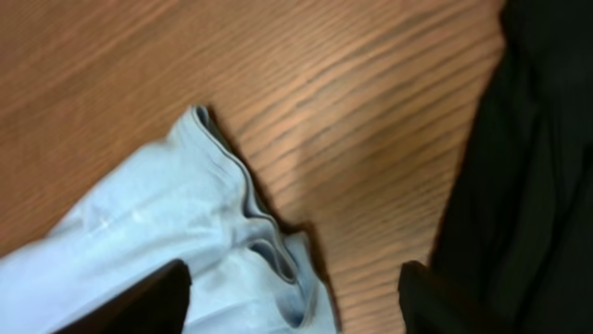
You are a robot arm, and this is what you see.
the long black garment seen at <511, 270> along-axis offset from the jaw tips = 66 millimetres
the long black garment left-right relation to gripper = right
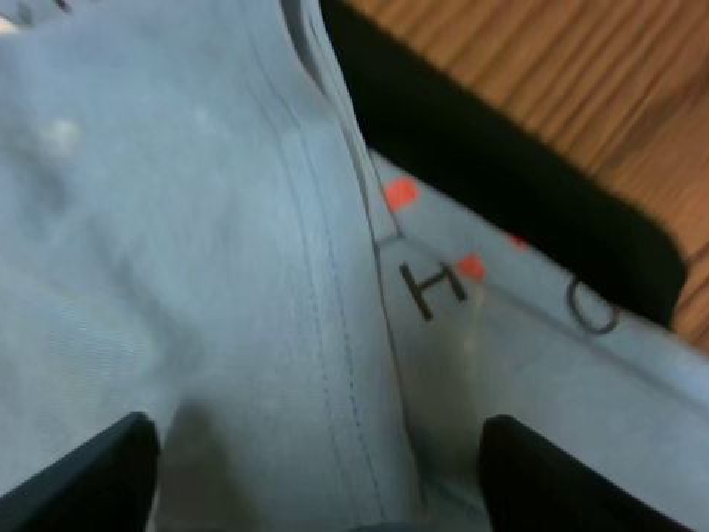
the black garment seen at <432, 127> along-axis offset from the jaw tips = 65 millimetres
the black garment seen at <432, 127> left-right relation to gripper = right
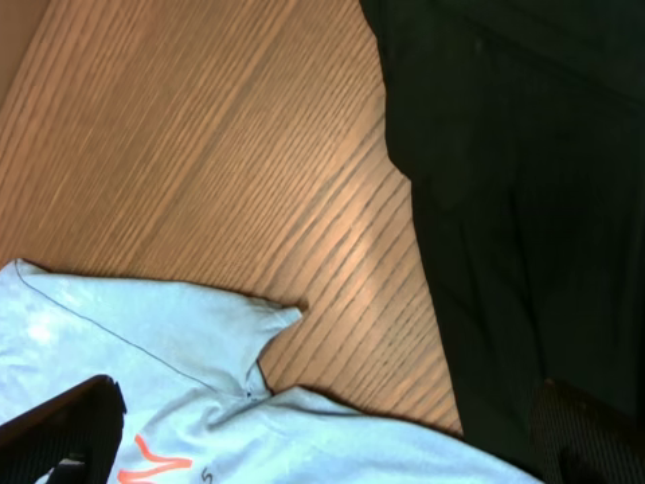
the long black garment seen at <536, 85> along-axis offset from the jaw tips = 191 millimetres
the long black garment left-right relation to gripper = right
